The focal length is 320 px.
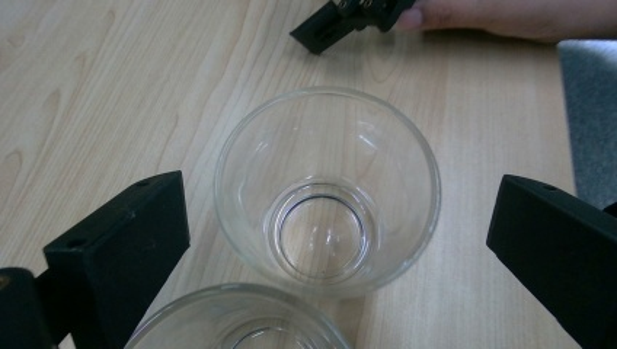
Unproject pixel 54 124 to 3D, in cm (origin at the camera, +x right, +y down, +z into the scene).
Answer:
(-17.4, -3.5, 21.4)

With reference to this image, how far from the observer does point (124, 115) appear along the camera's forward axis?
0.707 feet

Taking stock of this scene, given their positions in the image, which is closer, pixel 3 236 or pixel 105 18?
pixel 3 236

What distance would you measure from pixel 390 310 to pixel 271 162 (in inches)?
4.27

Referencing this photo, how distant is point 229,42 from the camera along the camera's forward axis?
242 mm

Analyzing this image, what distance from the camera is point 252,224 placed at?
182 millimetres

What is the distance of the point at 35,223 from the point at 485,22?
30.7 cm

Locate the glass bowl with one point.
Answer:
[328,191]

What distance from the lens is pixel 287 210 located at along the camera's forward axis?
7.33 inches

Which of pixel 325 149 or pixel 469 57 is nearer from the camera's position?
pixel 325 149

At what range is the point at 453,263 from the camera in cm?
17.2

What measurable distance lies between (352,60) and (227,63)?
0.303 ft

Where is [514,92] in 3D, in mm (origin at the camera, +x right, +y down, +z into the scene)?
(143, -57, 218)

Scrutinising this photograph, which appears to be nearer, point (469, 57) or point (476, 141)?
point (476, 141)

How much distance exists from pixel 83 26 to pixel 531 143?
343 mm

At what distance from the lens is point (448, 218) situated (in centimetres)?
18.2

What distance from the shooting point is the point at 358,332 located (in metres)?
0.159

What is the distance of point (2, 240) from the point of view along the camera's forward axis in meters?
0.181
